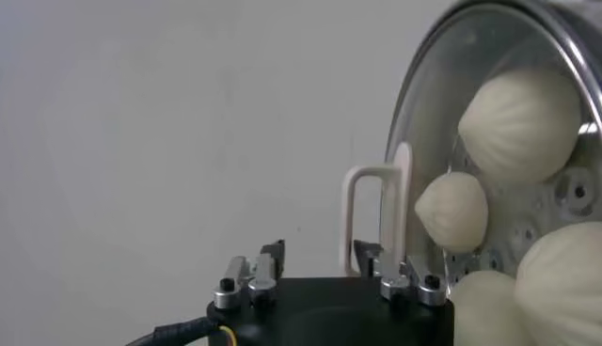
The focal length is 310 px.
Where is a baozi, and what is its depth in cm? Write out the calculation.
Pixel: (519, 122)
Edge pixels: (498, 181), (541, 72)
Span in the image = sqrt((541 - 498)^2 + (181 - 72)^2) = 117 px
Actual span: about 7.5 cm
Distance from the camera = focal length * actual span / span in the image = 310 * 7.5 / 117 = 19.9 cm
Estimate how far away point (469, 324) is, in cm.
21.4
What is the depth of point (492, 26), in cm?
21.4
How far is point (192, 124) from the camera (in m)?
0.529
